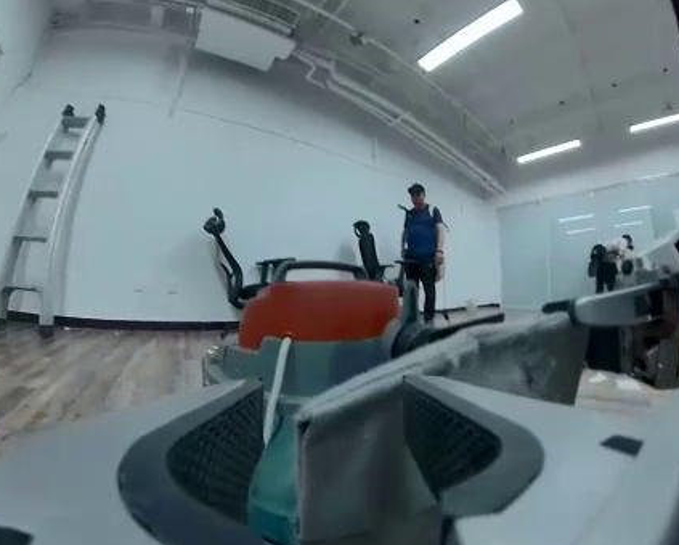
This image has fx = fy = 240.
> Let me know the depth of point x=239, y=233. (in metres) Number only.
2.278
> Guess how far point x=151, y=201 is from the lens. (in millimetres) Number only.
1817
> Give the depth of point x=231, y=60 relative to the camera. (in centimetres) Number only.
216.2
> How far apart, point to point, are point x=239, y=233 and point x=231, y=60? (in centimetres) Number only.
218.4
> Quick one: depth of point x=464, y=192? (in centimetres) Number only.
482.2
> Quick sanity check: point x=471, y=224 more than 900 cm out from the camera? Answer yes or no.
no
